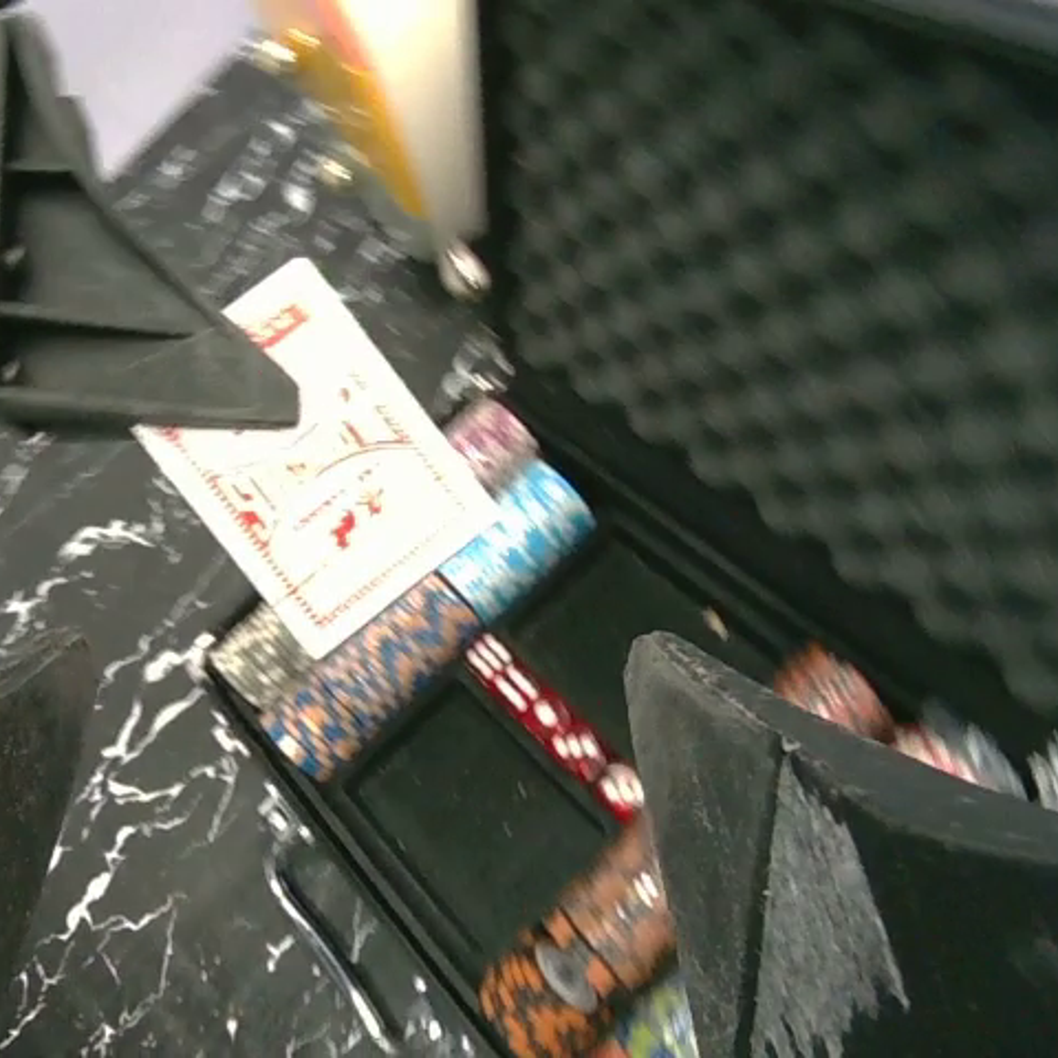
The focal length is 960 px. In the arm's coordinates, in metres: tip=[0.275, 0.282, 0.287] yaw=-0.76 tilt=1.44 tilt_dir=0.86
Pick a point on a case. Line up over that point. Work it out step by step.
Case: at (913, 307)
Going straight down, the gripper lands at: (604, 908)
Error right in the picture ≈ 0.127 m
Error up in the picture ≈ 0.138 m
Picture right, in the arm's axes = (cos(yaw), sin(yaw)) = (cos(-0.76), sin(-0.76)) = (0.725, -0.689)
Picture up, in the arm's axes = (-sin(yaw), cos(yaw)) = (0.689, 0.725)
Move = error right × picture right + error up × picture up = 0.127 × (0.725, -0.689) + 0.138 × (0.689, 0.725) = (0.187, 0.013) m
Target = tip + move = (0.275, 0.282) + (0.187, 0.013) = (0.462, 0.295) m
Distance to move = √(0.187² + 0.013²) = 0.187 m
Lined up before the move (within 0.02 m)? 0.187 ≥ 0.02, so no
